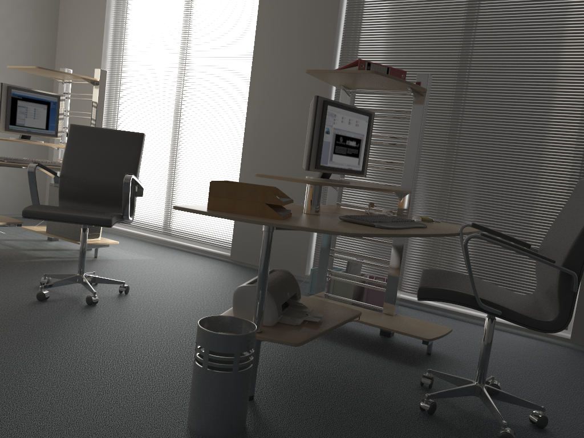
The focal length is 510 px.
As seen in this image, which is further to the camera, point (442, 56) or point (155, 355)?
point (442, 56)

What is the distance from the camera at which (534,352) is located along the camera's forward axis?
310 centimetres

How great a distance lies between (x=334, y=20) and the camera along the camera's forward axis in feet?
13.5

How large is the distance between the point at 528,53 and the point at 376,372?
8.04 ft

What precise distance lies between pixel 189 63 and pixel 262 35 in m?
0.91

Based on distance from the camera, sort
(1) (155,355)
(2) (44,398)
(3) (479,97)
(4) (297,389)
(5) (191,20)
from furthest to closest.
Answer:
(5) (191,20), (3) (479,97), (1) (155,355), (4) (297,389), (2) (44,398)

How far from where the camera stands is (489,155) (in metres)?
3.60

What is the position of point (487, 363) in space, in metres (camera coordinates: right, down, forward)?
(0.83, 0.61, 2.15)

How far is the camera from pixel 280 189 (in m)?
4.40

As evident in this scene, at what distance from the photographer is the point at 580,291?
3.28 meters

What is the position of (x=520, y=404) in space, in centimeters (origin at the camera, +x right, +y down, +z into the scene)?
(96, 78, 213)

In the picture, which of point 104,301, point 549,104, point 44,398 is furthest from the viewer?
point 549,104

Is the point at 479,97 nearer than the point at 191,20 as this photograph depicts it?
Yes

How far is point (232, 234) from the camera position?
4.90 metres

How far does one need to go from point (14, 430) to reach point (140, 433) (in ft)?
1.28

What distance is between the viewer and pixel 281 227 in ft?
6.07

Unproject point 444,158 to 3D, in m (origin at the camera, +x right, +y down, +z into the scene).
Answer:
(1.14, -0.45, 3.76)

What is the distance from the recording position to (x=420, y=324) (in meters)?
2.91

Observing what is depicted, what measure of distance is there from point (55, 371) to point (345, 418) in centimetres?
119

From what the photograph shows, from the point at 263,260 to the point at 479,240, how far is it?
224 cm

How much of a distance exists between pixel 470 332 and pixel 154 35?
4.12 meters

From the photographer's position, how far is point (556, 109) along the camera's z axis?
11.1ft

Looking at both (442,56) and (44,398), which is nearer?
(44,398)
